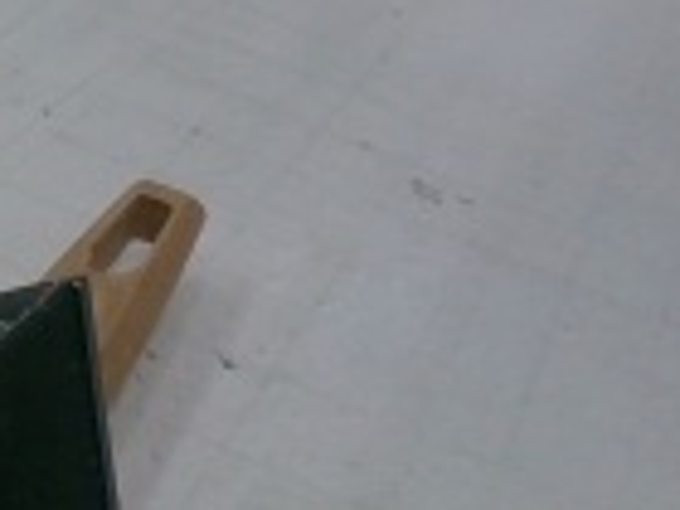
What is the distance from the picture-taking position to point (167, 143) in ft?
0.840

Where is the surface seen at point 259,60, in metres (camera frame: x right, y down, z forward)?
(-0.020, -0.052, 0.288)

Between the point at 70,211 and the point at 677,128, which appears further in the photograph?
the point at 677,128

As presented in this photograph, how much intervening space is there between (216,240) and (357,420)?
0.055 meters

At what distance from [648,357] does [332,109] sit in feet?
0.344

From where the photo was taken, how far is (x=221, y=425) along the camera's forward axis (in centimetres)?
19.8

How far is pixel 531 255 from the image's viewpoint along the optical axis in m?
0.248

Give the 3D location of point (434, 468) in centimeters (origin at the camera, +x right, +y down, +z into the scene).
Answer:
(1.8, 4.0, 19.7)

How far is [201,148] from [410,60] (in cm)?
7.5

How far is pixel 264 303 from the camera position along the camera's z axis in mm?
222

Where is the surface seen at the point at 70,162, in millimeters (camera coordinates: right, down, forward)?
(-58, -20, 245)

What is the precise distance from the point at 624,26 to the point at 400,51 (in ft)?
0.286

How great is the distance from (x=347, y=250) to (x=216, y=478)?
0.222 feet

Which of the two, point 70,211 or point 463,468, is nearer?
point 463,468

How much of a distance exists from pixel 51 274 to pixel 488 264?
0.313 ft

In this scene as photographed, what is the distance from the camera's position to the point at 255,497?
187 mm

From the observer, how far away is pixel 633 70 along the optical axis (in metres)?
0.322

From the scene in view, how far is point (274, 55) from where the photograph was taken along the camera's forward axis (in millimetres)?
292

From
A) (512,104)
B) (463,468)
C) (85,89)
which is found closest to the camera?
(463,468)

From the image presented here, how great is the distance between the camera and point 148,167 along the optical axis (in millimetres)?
248

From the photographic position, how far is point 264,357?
211 mm

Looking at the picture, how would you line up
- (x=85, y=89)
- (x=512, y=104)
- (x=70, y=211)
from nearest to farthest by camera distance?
(x=70, y=211), (x=85, y=89), (x=512, y=104)

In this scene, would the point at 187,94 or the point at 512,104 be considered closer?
the point at 187,94
